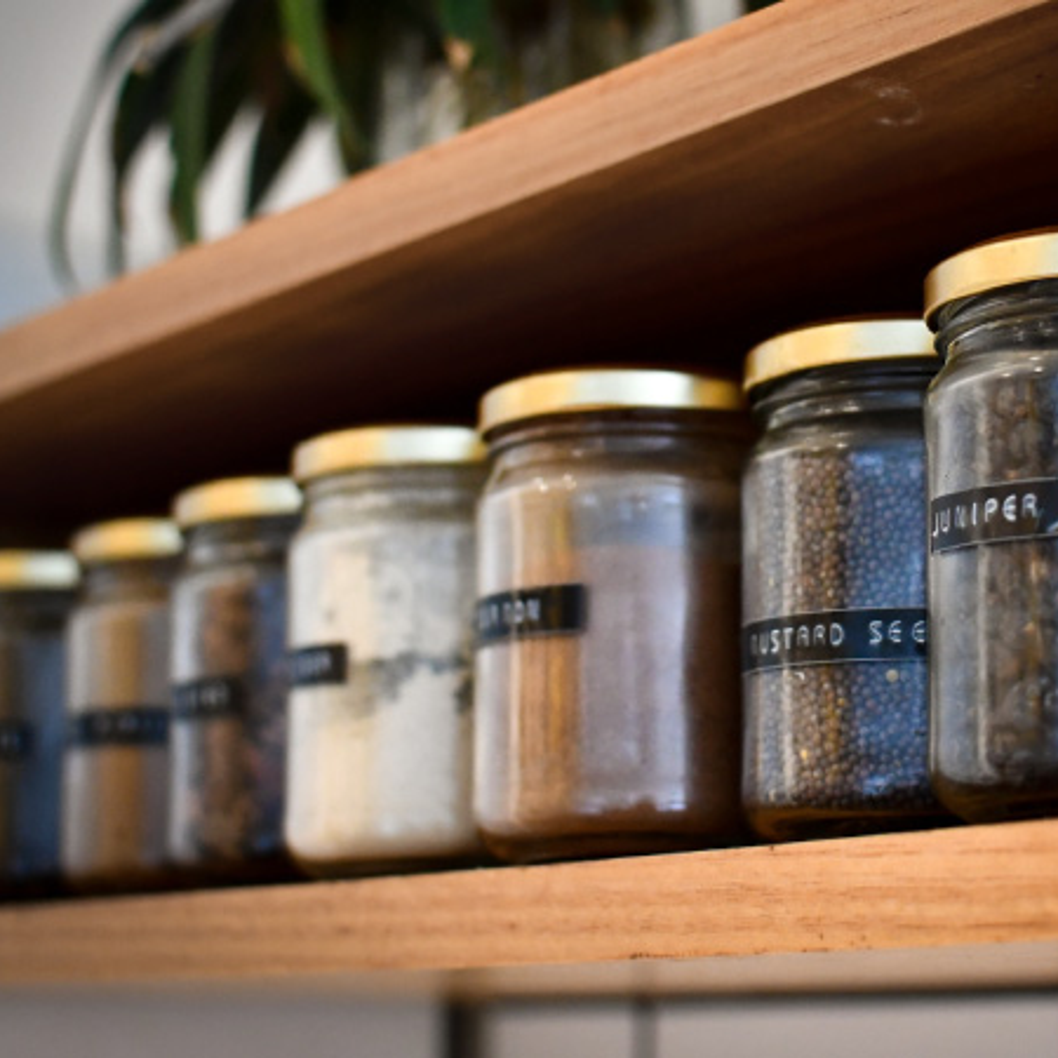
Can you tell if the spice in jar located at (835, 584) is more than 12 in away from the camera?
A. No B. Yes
B. Yes
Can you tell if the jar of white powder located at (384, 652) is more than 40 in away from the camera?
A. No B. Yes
A. No
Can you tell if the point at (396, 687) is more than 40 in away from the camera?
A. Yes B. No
B. No
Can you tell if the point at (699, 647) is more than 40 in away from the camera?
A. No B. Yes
A. No
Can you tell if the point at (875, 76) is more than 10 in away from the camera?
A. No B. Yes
B. Yes
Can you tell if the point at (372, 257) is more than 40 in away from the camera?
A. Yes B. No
B. No
